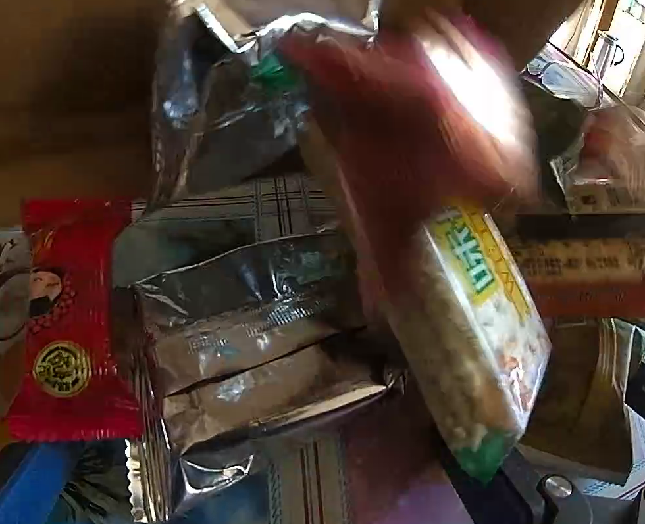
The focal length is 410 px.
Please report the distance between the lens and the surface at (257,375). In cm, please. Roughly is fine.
9 centimeters
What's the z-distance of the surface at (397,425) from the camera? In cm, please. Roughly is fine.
11 centimeters
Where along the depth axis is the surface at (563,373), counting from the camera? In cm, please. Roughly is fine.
11 centimeters
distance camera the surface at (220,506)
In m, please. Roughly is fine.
0.09 meters
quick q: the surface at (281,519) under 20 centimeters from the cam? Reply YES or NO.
YES
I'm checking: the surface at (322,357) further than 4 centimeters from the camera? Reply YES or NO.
YES
